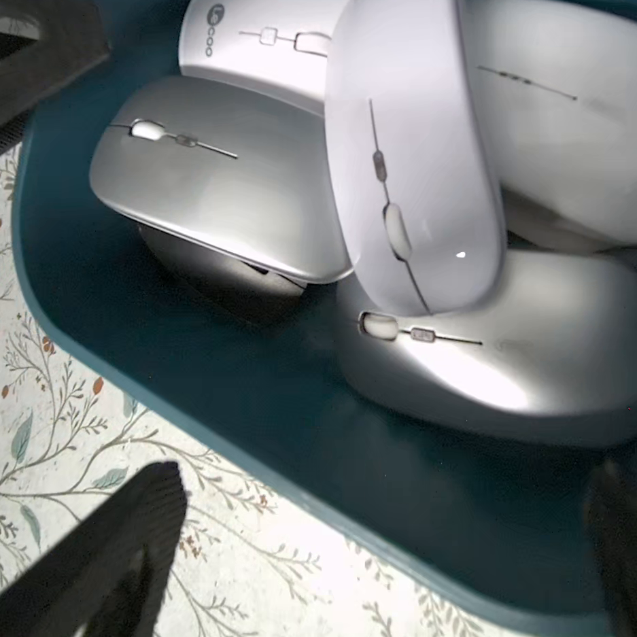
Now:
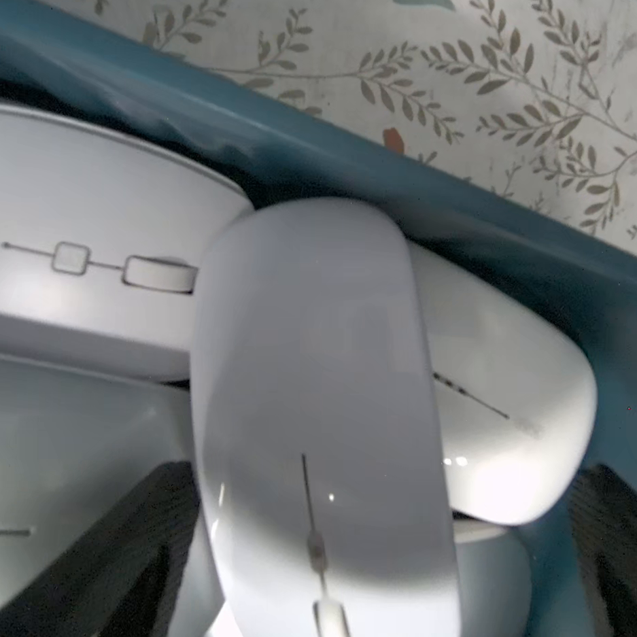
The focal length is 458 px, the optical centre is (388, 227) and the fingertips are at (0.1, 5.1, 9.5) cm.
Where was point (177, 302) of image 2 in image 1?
[322, 61]
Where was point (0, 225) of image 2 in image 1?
[238, 22]
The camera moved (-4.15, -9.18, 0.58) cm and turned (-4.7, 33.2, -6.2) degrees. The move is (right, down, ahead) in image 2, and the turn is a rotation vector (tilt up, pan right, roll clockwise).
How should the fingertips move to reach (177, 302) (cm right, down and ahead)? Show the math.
Same point in image 1: (322, 61)
Lens distortion: small
Corrected for the turn = (322, 61) rotated by (4.7, -33.2, 6.2) degrees = (5, -70)
Disparity in y = -70 - 302 = -372 px
Pixels from centre = -70 - 227 = -297 px
Depth = (focal length · move down - pixels from centre · move ahead) / disparity = (458 · (-9.18) - (-297) · 0.58) / (-372) = (-4204.44 - (-172.26)) / (-372) = -4032.18 / (-372) = 10.8 cm
Right of the camera ≈ -5.0 cm
Down from the camera ≈ 1.6 cm
Offset = (right, down, depth) - fingertips = (-5.0, 1.6, 10.8) - (0.1, 5.1, 9.5) = (-5.1, -3.5, 1.3) cm
Between the fingers? no
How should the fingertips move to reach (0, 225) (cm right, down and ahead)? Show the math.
Same point in image 1: (238, 22)
Lens distortion: small
Corrected for the turn = (238, 22) rotated by (4.7, -33.2, 6.2) degrees = (-161, -191)
Disparity in y = -191 - 225 = -416 px
Pixels from centre = -191 - 227 = -418 px
Depth = (focal length · move down - pixels from centre · move ahead) / disparity = (458 · (-9.18) - (-418) · 0.58) / (-416) = (-4204.44 - (-242.44)) / (-416) = -3962 / (-416) = 9.5 cm
Right of the camera = (x - centre x) · depth / focal length = (0 - 388) · 9.5 / 458 = -8.0 cm
Down from the camera = (y - centre y) · depth / focal length = (225 - 227) · 9.5 / 458 = 0.0 cm
Offset = (right, down, depth) - fingertips = (-8.0, 0.0, 9.5) - (0.1, 5.1, 9.5) = (-8.1, -5.1, 0.0) cm
Between the fingers? no
